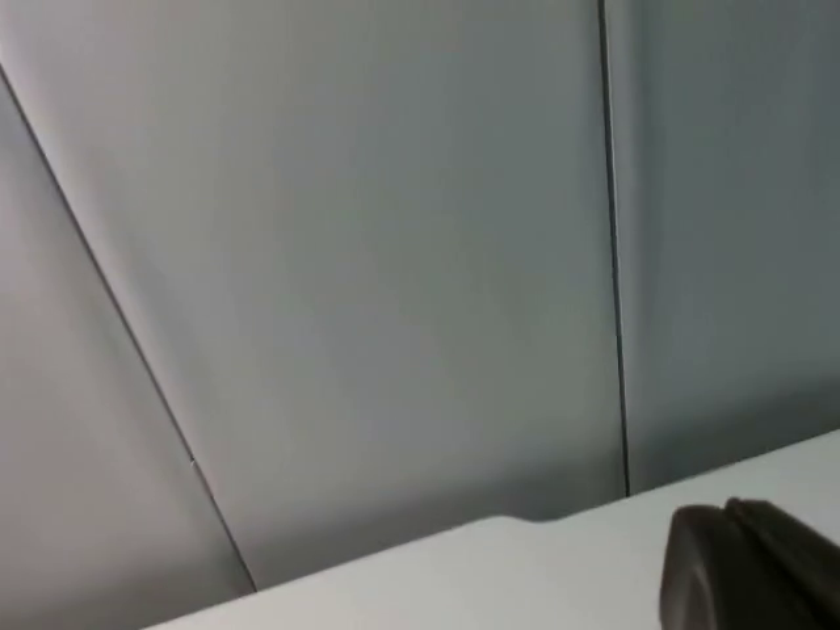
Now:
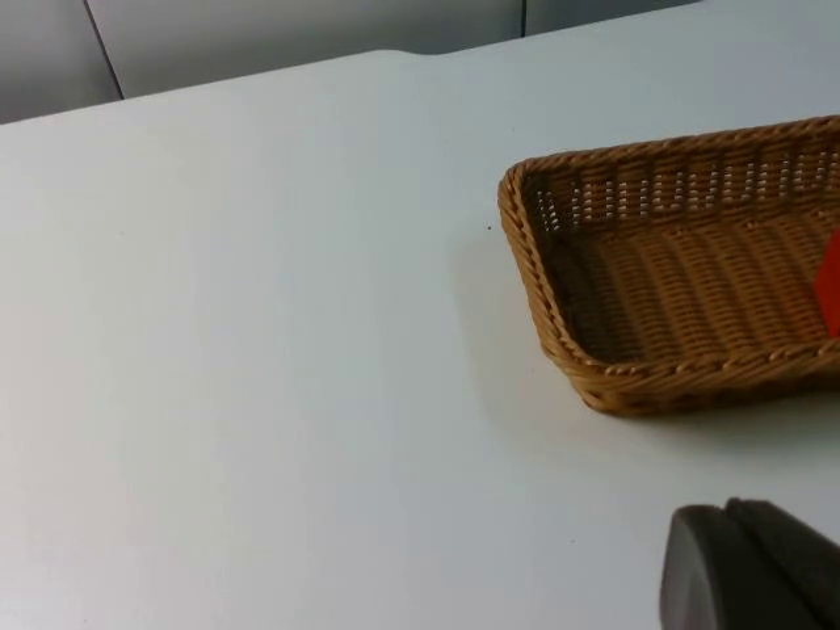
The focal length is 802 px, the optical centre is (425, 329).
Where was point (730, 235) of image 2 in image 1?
out of view
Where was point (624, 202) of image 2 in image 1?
out of view
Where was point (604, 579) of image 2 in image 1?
out of view
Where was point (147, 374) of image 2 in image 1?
out of view
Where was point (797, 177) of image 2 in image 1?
out of view
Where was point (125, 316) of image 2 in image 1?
out of view
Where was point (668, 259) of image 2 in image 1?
out of view
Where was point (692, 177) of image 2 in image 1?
out of view
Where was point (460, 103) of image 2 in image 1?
[588, 606]
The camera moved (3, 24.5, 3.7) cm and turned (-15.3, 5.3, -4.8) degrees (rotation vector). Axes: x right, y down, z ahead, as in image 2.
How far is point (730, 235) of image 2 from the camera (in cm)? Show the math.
Same point in image 1: out of view, so can't triangulate
Depth by eye ≈ 55.2 cm
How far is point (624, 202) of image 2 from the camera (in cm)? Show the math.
Same point in image 1: out of view, so can't triangulate
Depth by eye ≈ 54.9 cm
